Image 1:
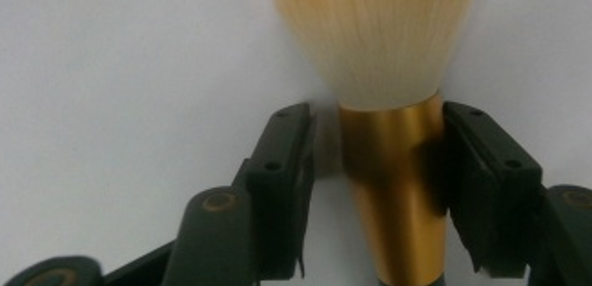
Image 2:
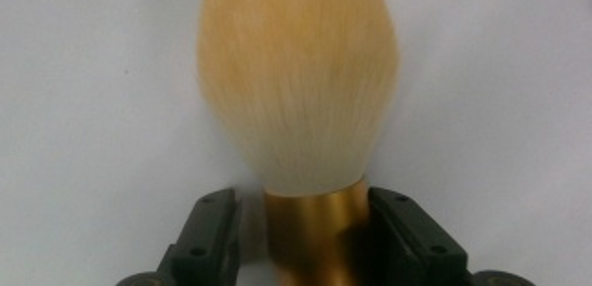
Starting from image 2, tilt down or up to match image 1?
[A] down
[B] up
A
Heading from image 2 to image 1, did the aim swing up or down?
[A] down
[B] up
A
